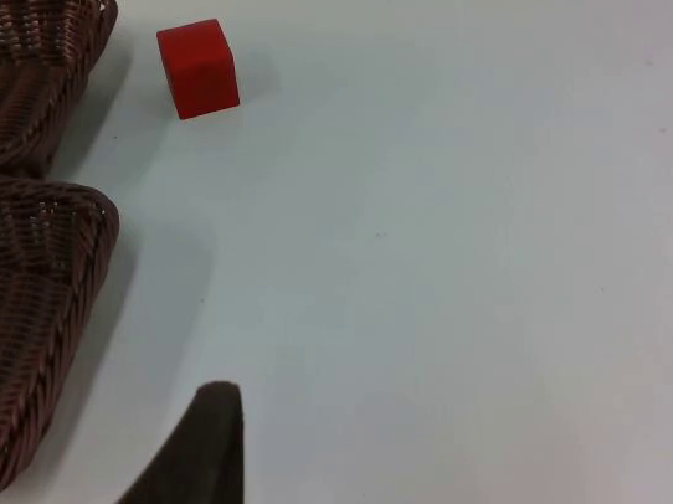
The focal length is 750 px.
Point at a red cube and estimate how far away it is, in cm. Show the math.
Pixel: (198, 68)
Opposite edges: (189, 24), (211, 112)
Size in pixels = sqrt((211 - 189)^2 + (112 - 24)^2) = 91 px
True size ≈ 6.8 cm
Depth = focal length * true size / size in pixels = 750 * 6.8 / 91 = 56.0 cm
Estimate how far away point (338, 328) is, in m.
0.45
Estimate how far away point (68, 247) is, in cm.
46.7
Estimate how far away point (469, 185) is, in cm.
51.5
